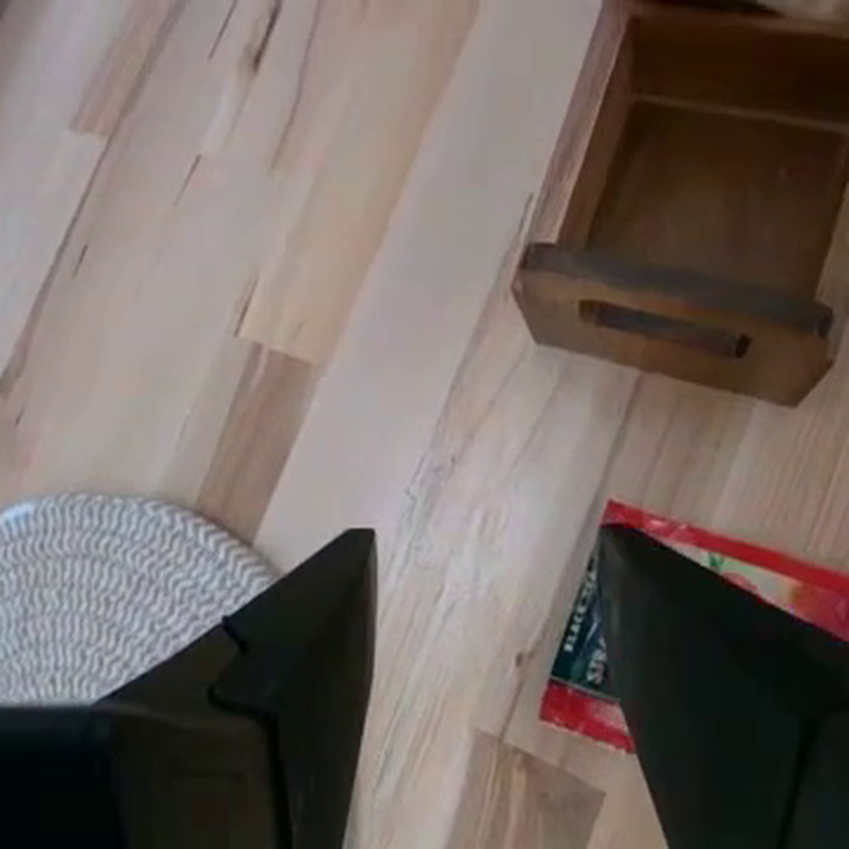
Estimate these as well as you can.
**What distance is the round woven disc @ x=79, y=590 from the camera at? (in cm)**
~26.3 cm

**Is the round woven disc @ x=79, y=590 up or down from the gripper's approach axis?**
Down

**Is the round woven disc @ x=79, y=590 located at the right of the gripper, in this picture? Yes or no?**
No

